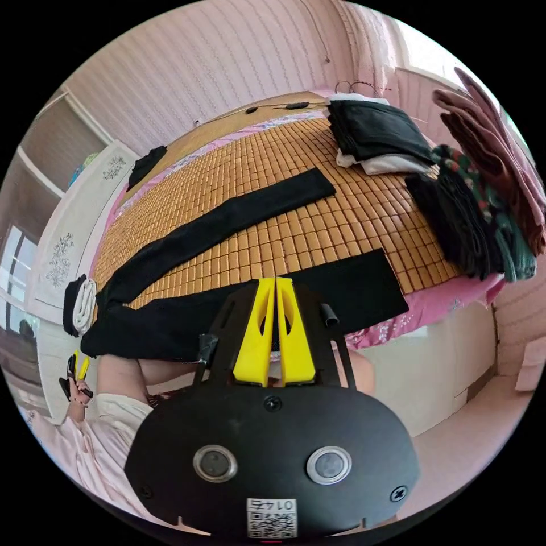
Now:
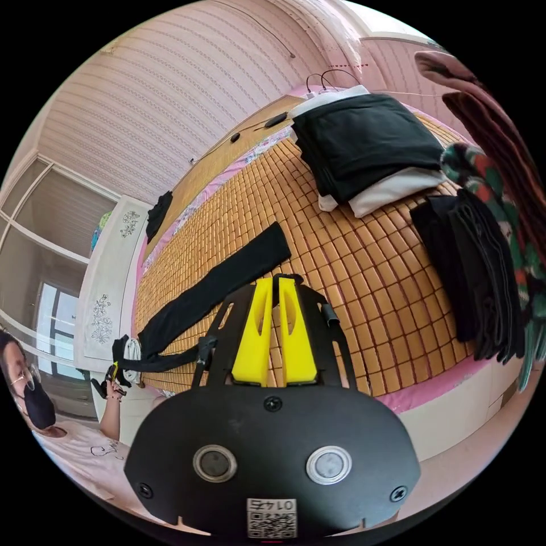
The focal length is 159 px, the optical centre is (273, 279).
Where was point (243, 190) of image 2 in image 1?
[260, 144]
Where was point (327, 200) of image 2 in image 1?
[346, 158]
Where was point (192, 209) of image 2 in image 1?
[194, 156]
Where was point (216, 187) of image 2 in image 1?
[227, 141]
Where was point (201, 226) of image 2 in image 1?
[206, 167]
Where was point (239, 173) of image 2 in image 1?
[256, 133]
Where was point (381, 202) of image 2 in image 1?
[385, 169]
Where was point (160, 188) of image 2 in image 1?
[155, 141]
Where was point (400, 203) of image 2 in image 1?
[398, 174]
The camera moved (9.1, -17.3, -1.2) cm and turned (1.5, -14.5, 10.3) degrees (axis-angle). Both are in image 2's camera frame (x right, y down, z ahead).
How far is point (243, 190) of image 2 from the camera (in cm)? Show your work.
Match in image 1: (260, 144)
Lens distortion: too large to triangulate
Estimated depth ≈ 49.6 cm
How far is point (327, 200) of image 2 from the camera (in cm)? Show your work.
Match in image 1: (346, 158)
Lens distortion: too large to triangulate
Estimated depth ≈ 27.7 cm
